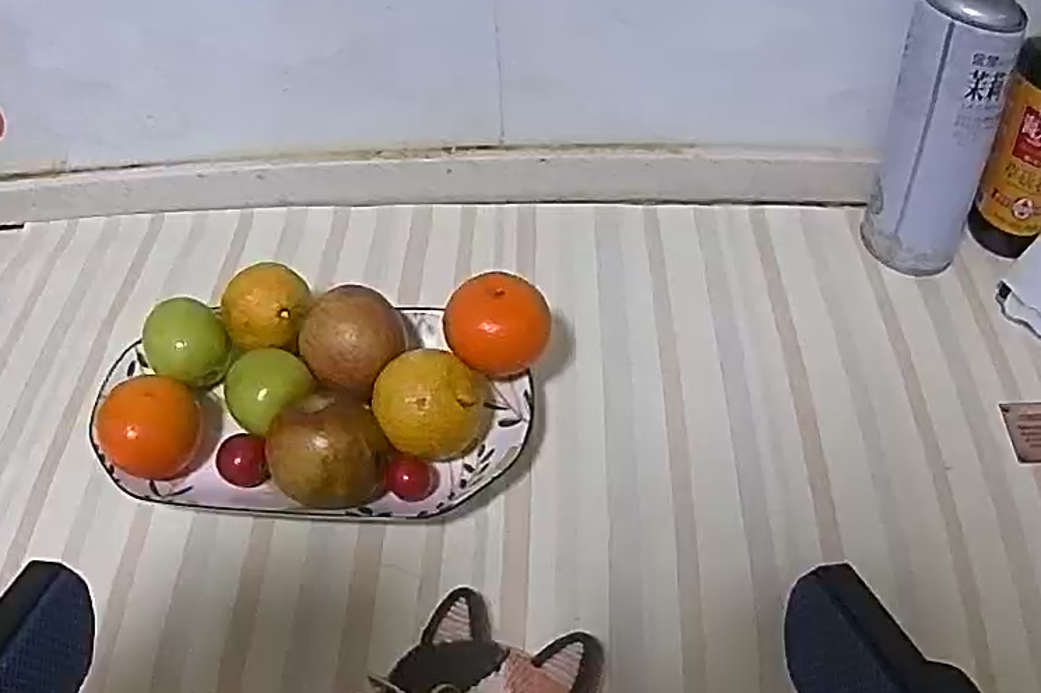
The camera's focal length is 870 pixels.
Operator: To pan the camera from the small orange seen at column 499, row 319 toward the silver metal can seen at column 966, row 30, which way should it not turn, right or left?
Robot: Left.
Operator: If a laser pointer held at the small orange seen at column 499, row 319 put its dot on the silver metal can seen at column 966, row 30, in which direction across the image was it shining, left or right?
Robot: Right.
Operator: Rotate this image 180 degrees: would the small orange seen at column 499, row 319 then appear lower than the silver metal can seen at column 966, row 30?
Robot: No.
